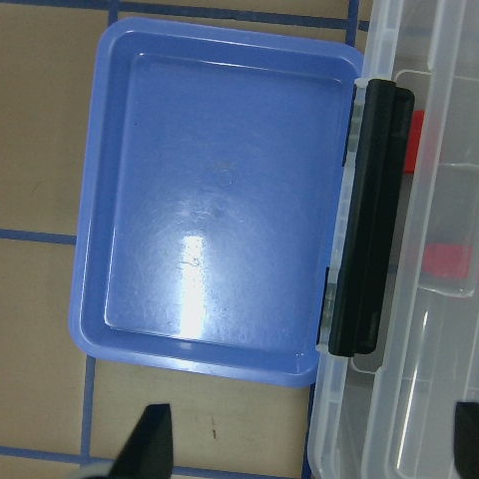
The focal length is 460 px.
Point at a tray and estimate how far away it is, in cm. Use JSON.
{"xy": [213, 250], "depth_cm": 47.5}
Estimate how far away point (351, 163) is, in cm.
30.5
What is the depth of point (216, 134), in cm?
46.6
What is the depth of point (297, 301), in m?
0.48
